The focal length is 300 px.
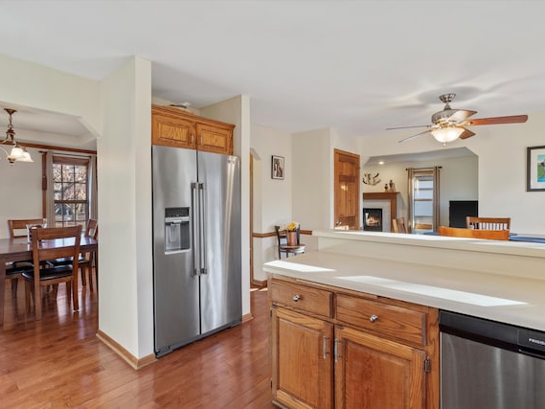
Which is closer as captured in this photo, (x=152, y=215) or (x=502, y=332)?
(x=502, y=332)

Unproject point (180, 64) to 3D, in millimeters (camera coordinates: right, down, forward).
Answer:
(-768, -1167, 2481)

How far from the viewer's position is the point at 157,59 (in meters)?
2.39

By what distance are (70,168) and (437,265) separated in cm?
641

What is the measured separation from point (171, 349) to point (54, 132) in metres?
4.38

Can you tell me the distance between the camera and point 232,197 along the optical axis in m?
3.10

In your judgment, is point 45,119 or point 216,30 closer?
point 216,30

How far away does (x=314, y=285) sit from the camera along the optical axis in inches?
63.5

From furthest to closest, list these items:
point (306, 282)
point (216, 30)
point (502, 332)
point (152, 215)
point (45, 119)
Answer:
point (45, 119) → point (152, 215) → point (216, 30) → point (306, 282) → point (502, 332)

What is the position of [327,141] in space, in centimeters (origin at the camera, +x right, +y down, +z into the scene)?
(87, -101, 476)

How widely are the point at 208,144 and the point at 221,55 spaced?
2.99 ft

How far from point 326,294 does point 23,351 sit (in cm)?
277

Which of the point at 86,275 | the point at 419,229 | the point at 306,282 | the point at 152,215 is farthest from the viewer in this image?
the point at 419,229

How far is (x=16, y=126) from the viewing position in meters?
4.50

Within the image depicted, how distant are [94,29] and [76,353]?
2.55 meters

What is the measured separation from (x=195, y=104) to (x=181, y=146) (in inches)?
39.2

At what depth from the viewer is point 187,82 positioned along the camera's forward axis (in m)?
2.85

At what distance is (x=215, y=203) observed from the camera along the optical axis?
294 centimetres

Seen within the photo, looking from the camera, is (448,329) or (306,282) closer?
(448,329)

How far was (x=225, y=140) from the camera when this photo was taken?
10.4 feet

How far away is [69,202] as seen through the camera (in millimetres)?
5731

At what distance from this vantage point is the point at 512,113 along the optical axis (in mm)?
3988

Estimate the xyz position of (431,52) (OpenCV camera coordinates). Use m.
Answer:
(1.23, -1.18, 2.31)
